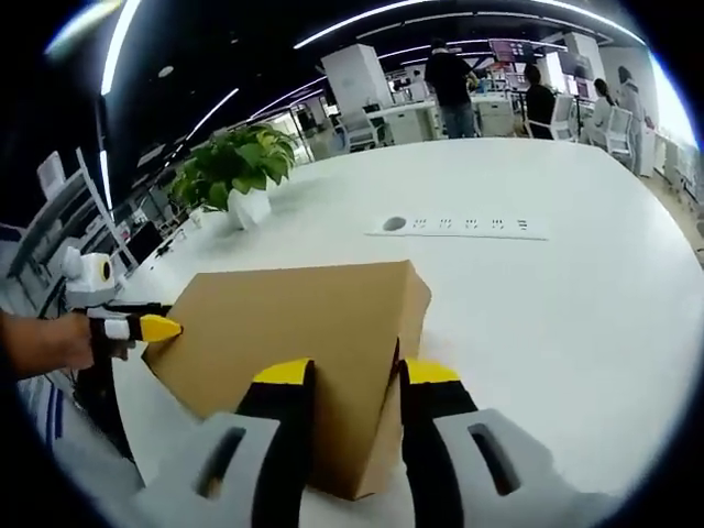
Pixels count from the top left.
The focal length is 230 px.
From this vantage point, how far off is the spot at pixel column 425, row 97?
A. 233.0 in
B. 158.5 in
B

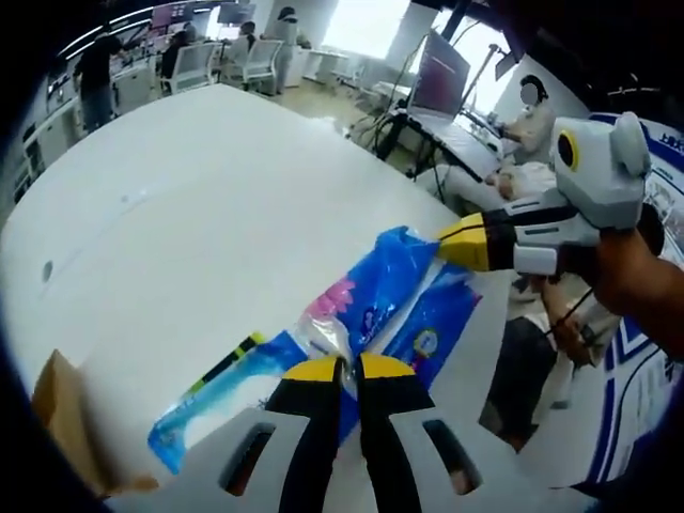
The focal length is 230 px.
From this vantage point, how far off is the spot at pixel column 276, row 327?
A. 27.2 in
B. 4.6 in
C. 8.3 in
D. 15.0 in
C

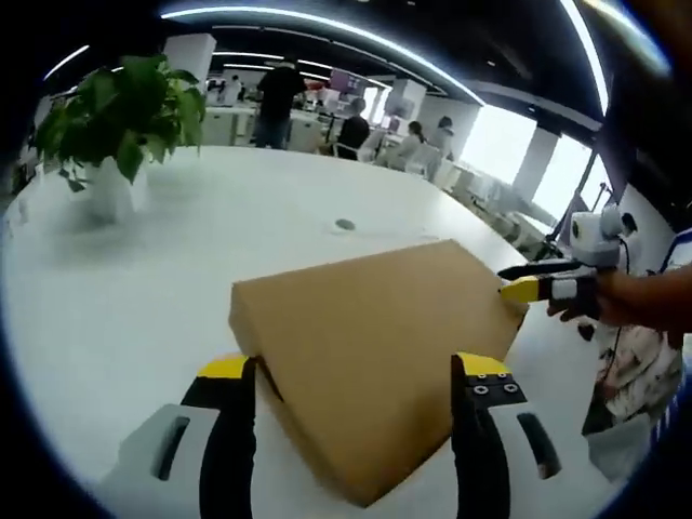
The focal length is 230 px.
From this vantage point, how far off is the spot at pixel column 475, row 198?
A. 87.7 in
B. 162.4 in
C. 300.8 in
B

